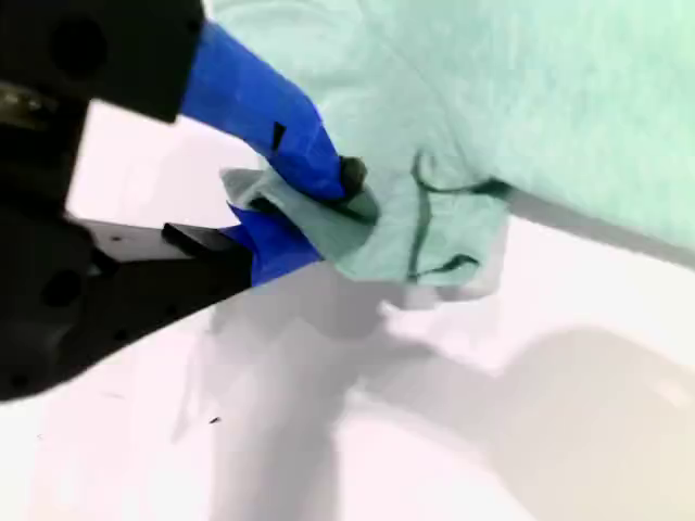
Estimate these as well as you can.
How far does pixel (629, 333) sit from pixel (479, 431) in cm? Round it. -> 3 centimetres.
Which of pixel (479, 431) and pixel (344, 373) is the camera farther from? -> Pixel (344, 373).
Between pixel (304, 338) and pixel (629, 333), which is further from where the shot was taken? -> Pixel (304, 338).
